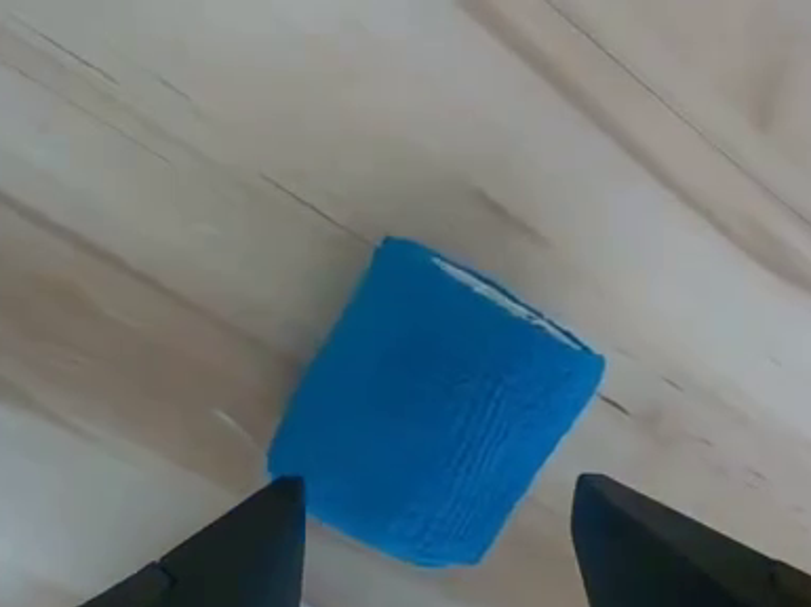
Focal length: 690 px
Measure the width of the blue block from the image. Report lengths in mm. Return JSON.
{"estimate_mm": 48}
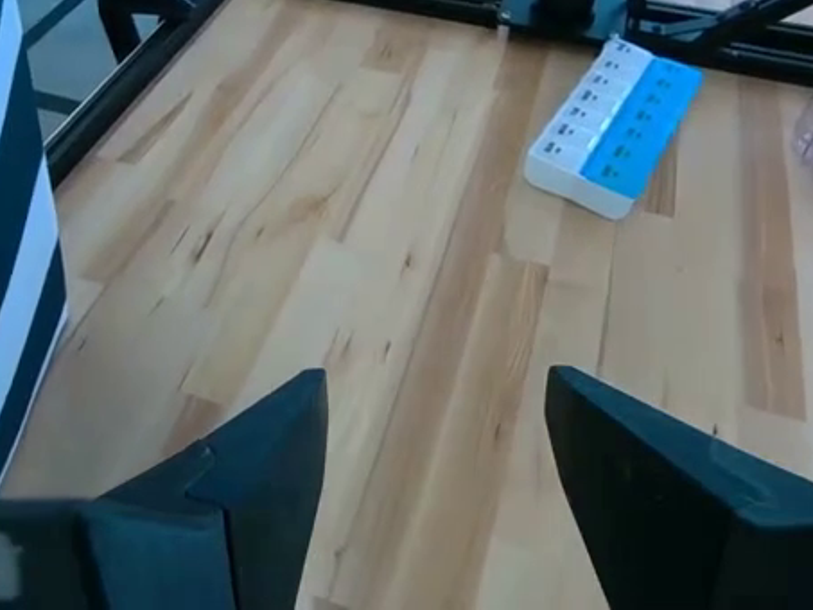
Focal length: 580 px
Measure the width of the pill organiser from the image. Report lengths in mm. Return JSON.
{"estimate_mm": 92}
